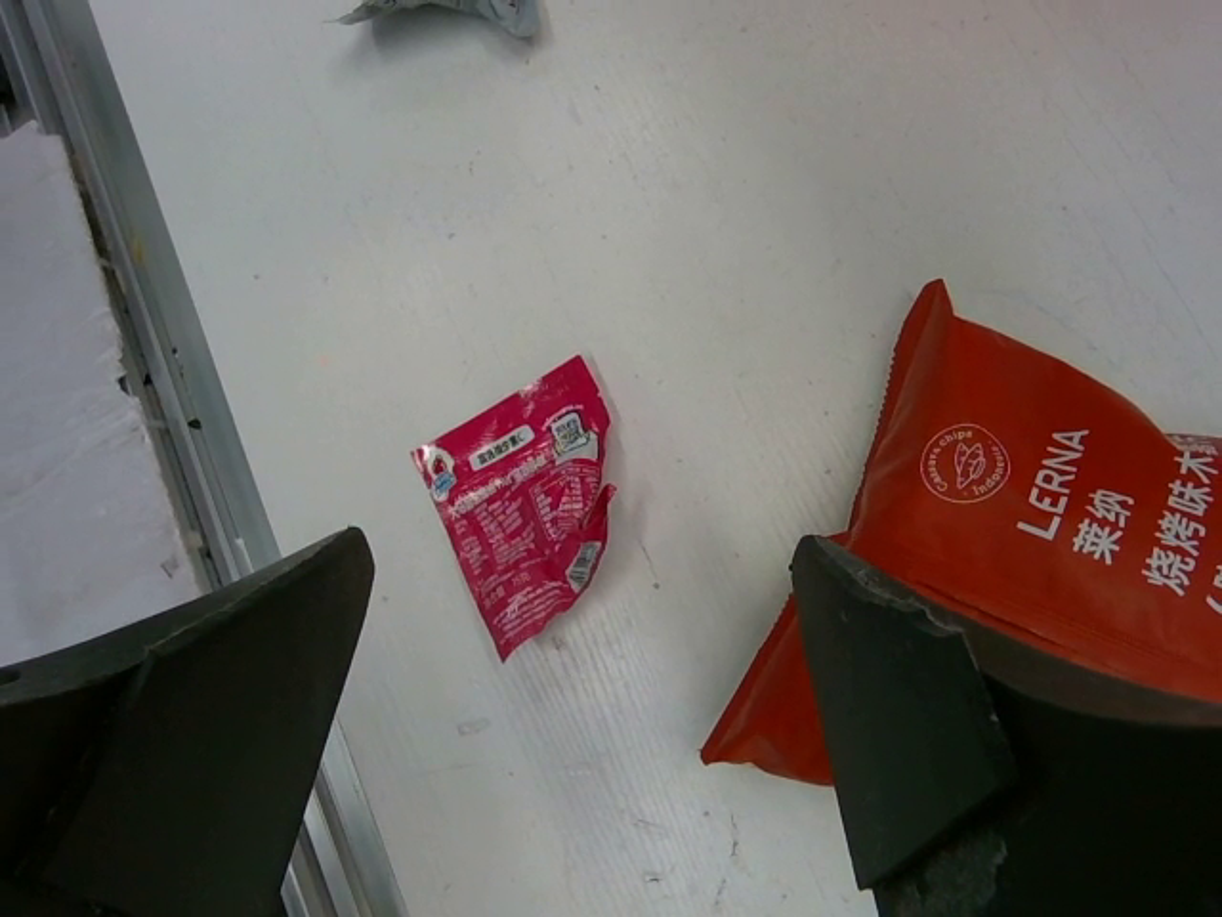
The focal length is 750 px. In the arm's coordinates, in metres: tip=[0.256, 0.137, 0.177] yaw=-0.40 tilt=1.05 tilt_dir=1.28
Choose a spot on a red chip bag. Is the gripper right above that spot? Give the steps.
Red chip bag: at (1024, 497)
Where the gripper would land: (664, 569)
Error right in the picture: about 0.113 m
Error up in the picture: about 0.020 m
Picture right, in the arm's axes = (cos(yaw), sin(yaw)) = (cos(-0.40), sin(-0.40)) = (0.921, -0.389)
Picture up, in the arm's axes = (-sin(yaw), cos(yaw)) = (0.389, 0.921)
Move = error right * picture right + error up * picture up = 0.113 * (0.921, -0.389) + 0.020 * (0.389, 0.921) = (0.112, -0.026) m
Target = tip + move = (0.256, 0.137) + (0.112, -0.026) = (0.368, 0.111) m
Distance to move = sqrt(0.112^2 + (-0.026)^2) = 0.115 m
Lined up (within 0.02 m)? 0.115 >= 0.02, so no
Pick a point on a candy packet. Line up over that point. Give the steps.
Candy packet: at (516, 476)
Where the gripper would land: (664, 569)
Error right in the picture: about -0.063 m
Error up in the picture: about 0.039 m
Picture right, in the arm's axes = (cos(yaw), sin(yaw)) = (cos(-0.40), sin(-0.40)) = (0.921, -0.389)
Picture up, in the arm's axes = (-sin(yaw), cos(yaw)) = (0.389, 0.921)
Move = error right * picture right + error up * picture up = -0.063 * (0.921, -0.389) + 0.039 * (0.389, 0.921) = (-0.043, 0.060) m
Target = tip + move = (0.256, 0.137) + (-0.043, 0.060) = (0.213, 0.197) m
Distance to move = sqrt((-0.043)^2 + 0.060^2) = 0.074 m
Lined up to begin with (within 0.02 m)? 0.074 >= 0.02, so no
